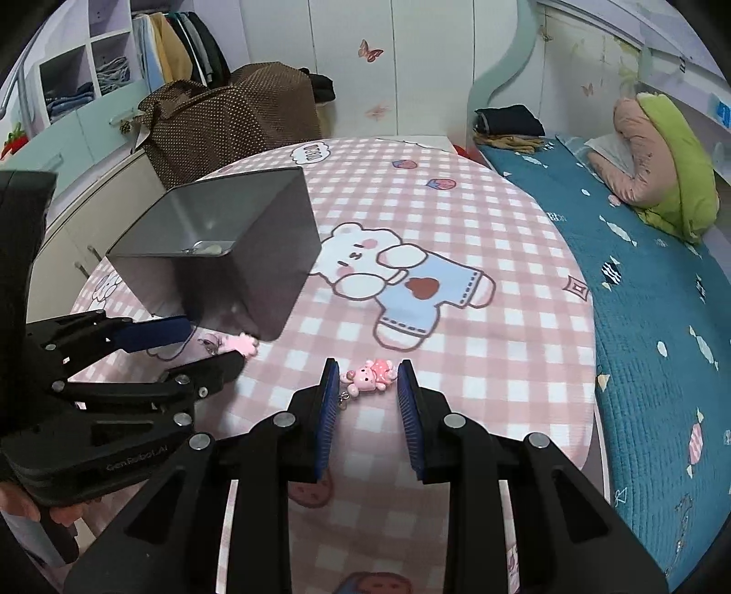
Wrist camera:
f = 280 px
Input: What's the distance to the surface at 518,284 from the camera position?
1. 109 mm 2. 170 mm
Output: 2. 170 mm
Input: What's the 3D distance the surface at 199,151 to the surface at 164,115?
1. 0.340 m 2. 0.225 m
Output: 2. 0.225 m
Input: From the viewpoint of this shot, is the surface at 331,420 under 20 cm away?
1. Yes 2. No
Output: 1. Yes
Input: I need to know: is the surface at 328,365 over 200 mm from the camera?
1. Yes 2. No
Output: 2. No
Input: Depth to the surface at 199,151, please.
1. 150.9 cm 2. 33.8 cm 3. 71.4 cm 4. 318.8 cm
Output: 3. 71.4 cm
